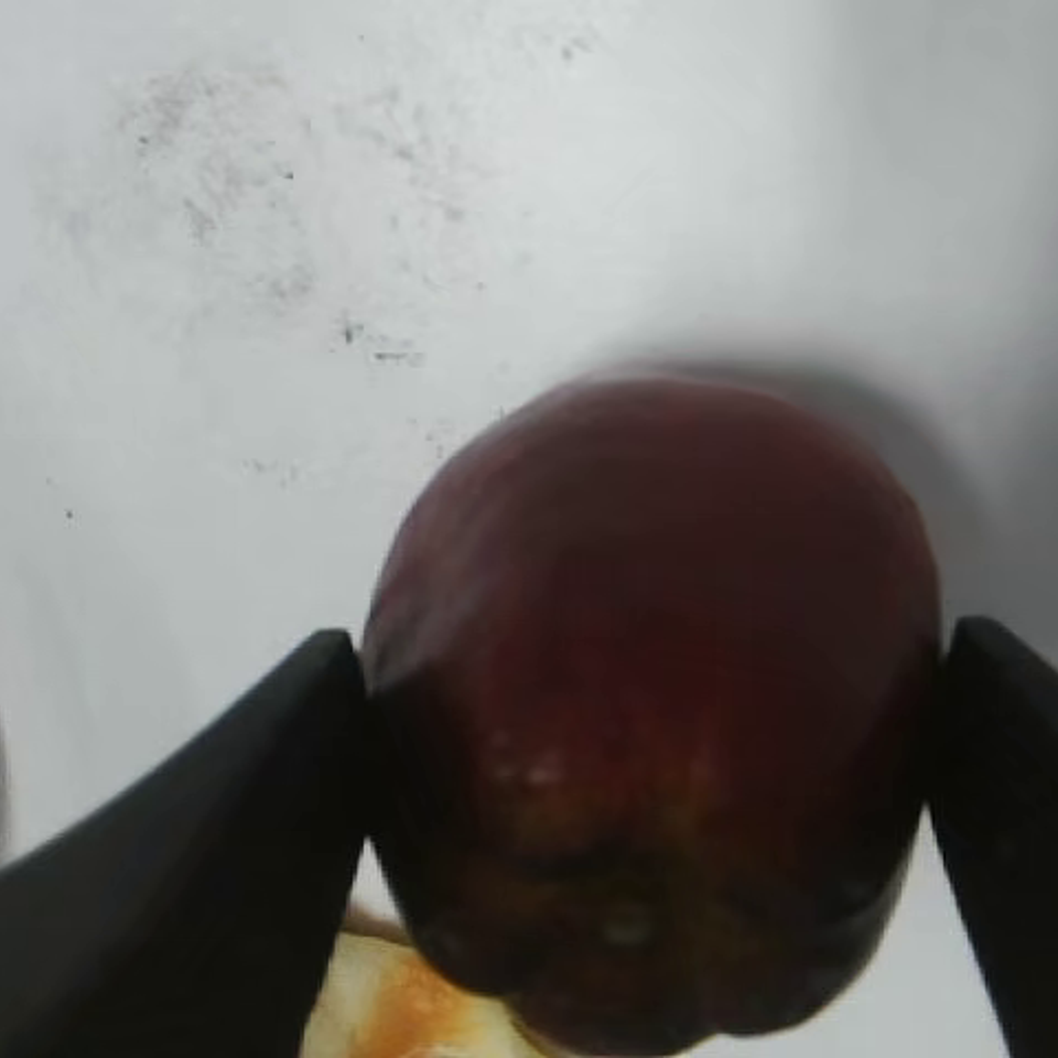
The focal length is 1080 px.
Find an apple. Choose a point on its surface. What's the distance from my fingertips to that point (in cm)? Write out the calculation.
Where the fingertips would meet: pixel (657, 715), depth: about 12.1 cm
Apple: pixel (653, 752), depth: about 9.8 cm
Ahead = object depth - fingertip depth = 9.8 - 12.1 = -2.3 cm
Right of the fingertips: about 0.0 cm
Down from the fingertips: about -0.2 cm
Distance = sqrt(ahead^2 + right^2 + down^2) = sqrt((-2.3)^2 + 0.0^2 + (-0.2)^2) = 2.3 cm
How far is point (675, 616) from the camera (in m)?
0.10
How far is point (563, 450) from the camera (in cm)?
11.9
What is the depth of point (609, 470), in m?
0.12
